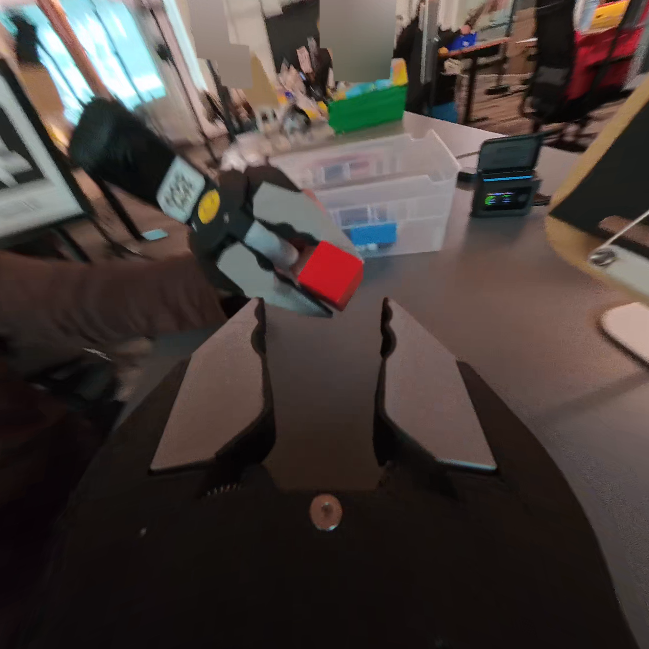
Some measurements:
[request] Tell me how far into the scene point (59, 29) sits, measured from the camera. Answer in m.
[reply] 3.273 metres
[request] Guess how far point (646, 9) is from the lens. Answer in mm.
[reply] 1421 millimetres
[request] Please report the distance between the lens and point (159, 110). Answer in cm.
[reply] 480.3 centimetres
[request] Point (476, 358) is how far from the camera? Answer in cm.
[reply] 24.1 centimetres
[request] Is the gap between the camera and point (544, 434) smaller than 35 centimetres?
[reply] Yep
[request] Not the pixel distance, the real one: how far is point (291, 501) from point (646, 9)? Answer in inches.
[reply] 108.1 inches
